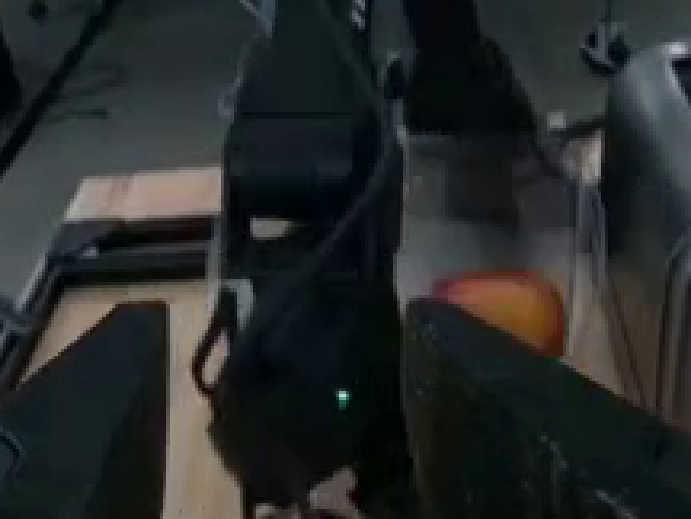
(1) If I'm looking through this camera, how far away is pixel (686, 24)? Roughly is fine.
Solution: roughly 3.03 metres
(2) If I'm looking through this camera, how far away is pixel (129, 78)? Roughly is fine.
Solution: roughly 3.41 metres
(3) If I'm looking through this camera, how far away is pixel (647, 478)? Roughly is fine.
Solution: roughly 0.07 metres
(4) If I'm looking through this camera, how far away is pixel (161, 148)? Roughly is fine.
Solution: roughly 2.97 metres
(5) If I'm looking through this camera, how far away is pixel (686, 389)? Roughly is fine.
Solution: roughly 0.59 metres
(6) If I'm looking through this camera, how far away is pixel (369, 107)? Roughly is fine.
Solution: roughly 0.47 metres
